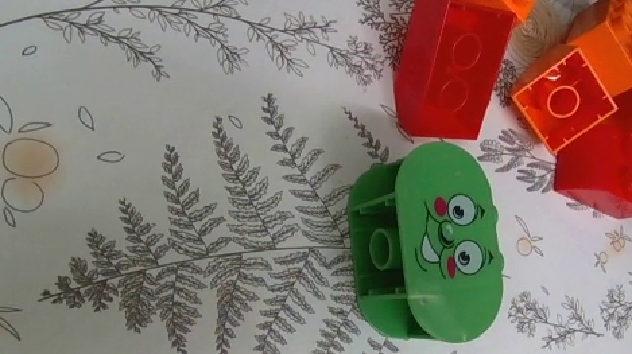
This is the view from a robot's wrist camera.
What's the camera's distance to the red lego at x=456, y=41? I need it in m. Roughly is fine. 0.18 meters.
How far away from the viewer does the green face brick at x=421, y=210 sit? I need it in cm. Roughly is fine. Depth: 16 centimeters.
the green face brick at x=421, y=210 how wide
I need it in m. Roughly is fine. 0.05 meters wide.
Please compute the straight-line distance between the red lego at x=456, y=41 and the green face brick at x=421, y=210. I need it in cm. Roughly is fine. Estimated: 7 centimeters.
